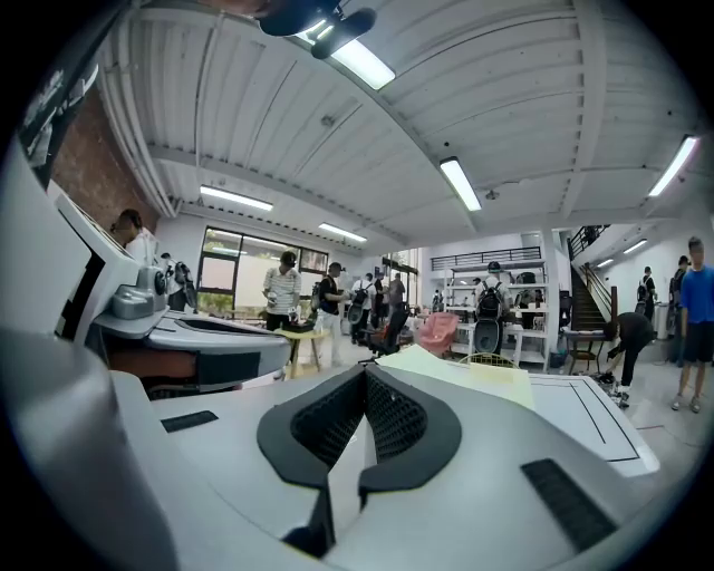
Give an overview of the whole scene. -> A wide fisheye view shows a busy indoor room with several people standing or bending over, some wearing backpacks. Pale equipment with a black-edged opening fills the foreground. Shelves, windows, a pink chair and a staircase can be seen further back.
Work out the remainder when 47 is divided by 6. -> 5
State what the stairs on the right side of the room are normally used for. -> Walking between floors
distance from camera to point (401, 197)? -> About 2.7 m
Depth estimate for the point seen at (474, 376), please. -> About 0.6 m
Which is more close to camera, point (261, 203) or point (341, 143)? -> Point (341, 143)
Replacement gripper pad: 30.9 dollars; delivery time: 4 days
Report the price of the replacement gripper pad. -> 30.9 dollars
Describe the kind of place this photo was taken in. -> It is a large indoor workspace with a white ribbed ceiling and bright strip lights.
